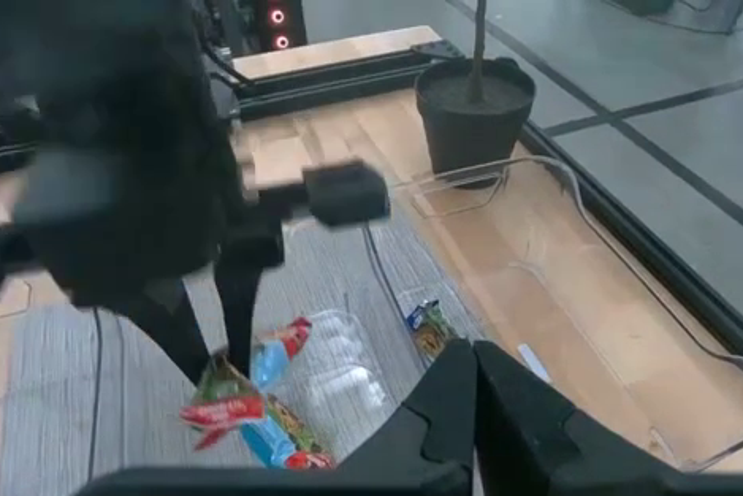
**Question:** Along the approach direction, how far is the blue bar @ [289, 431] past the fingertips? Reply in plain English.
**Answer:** That'd be 18.9 cm.

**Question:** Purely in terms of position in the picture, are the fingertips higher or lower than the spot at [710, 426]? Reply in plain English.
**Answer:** In the picture, the fingertips appear higher than the spot at [710, 426].

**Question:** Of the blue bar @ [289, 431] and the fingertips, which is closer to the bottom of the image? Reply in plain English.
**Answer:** The blue bar @ [289, 431] is nearer the bottom of the image than the fingertips.

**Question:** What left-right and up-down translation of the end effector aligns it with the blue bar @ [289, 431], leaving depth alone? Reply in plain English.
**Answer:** The move is 9.8 cm left and 15.8 cm down.

